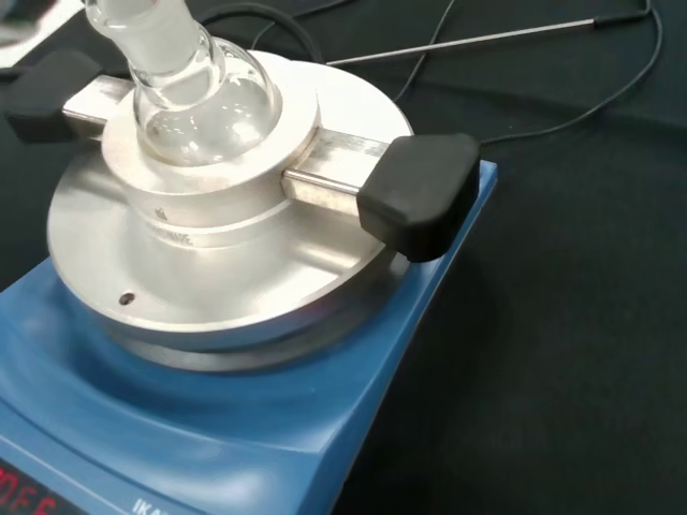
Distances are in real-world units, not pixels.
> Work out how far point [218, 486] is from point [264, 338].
2 inches
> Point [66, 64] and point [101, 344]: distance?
5 inches
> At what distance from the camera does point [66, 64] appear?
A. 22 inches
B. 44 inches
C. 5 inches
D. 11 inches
D.
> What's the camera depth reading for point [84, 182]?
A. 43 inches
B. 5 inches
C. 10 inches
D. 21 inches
C.
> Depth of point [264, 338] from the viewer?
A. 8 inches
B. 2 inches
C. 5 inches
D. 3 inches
A.
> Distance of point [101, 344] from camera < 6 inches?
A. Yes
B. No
B.
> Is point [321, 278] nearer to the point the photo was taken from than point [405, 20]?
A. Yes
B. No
A.
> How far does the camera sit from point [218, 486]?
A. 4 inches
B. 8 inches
B.
